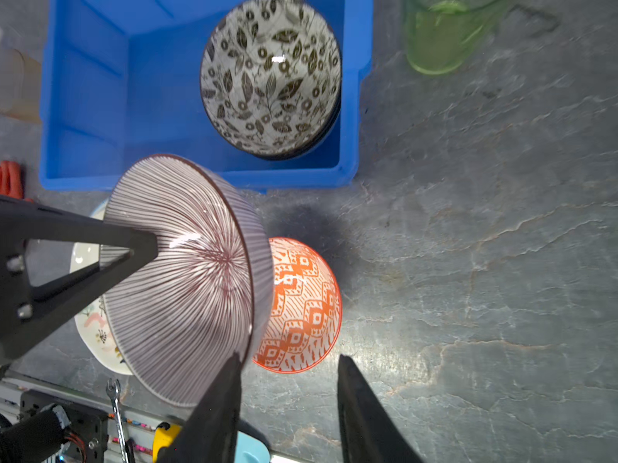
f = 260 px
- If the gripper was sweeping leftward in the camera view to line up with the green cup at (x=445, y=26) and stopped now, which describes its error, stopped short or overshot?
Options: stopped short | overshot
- overshot
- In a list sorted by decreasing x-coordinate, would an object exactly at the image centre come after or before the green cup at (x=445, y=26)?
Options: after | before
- after
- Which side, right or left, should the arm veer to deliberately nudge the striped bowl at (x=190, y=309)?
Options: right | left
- left
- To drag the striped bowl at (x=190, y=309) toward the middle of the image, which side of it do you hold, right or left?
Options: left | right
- right
